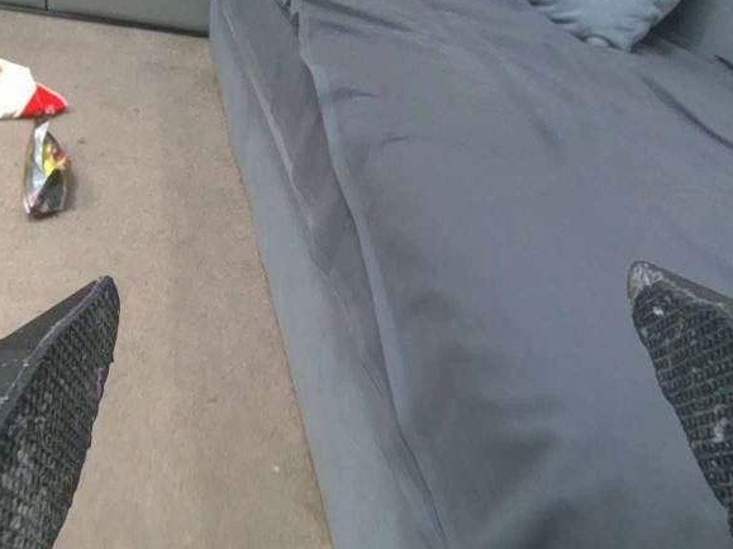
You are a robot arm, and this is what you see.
Question: hey which is further back, the spot at pixel (x=515, y=294) or the spot at pixel (x=117, y=206)
Answer: The spot at pixel (x=117, y=206)

Question: At what distance from the camera does the spot at pixel (x=80, y=104) appear in centimeters? No need to be exact. Write numbers in words.
Answer: One hundred eleven centimetres

Question: depth from camera for the spot at pixel (x=222, y=128)
Report lengths in centimeters. No need to be exact. Write numbers in words.
Answer: One hundred nineteen centimetres

